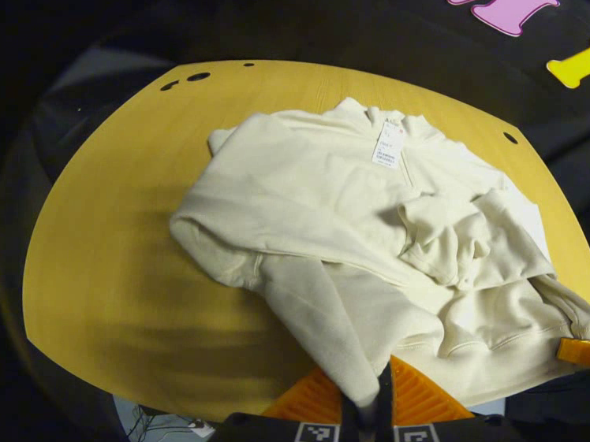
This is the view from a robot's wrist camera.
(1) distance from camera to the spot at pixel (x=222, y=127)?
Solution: The spot at pixel (x=222, y=127) has a depth from the camera of 36.4 cm.
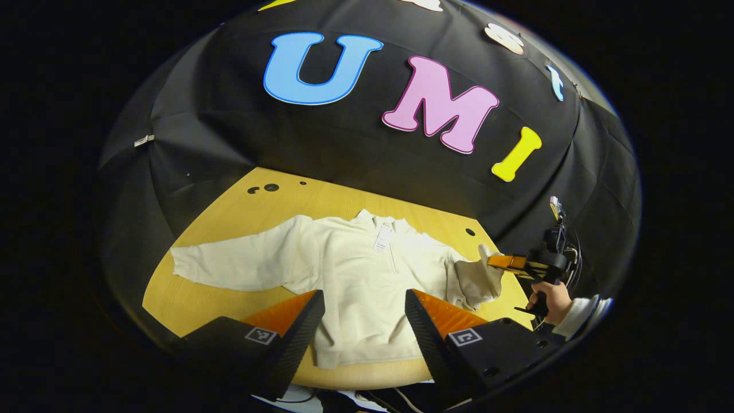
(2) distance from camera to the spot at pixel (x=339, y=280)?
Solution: The spot at pixel (x=339, y=280) has a depth from the camera of 37.0 cm.
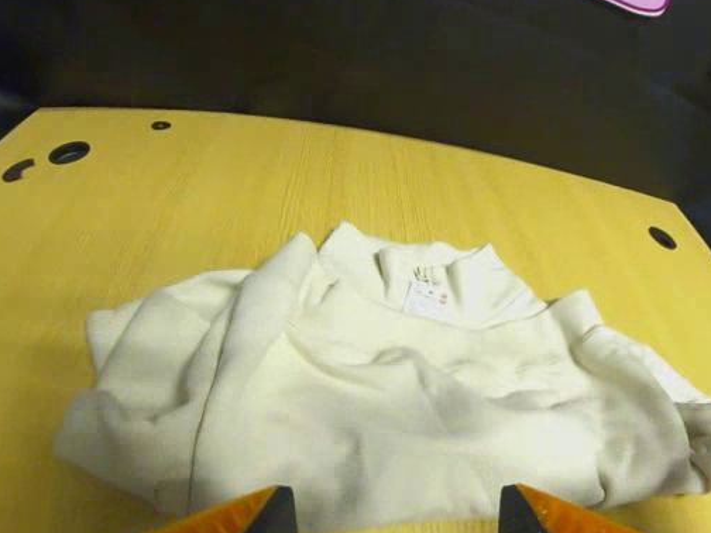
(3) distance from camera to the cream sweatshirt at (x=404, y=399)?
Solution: The cream sweatshirt at (x=404, y=399) has a depth from the camera of 30.6 cm.
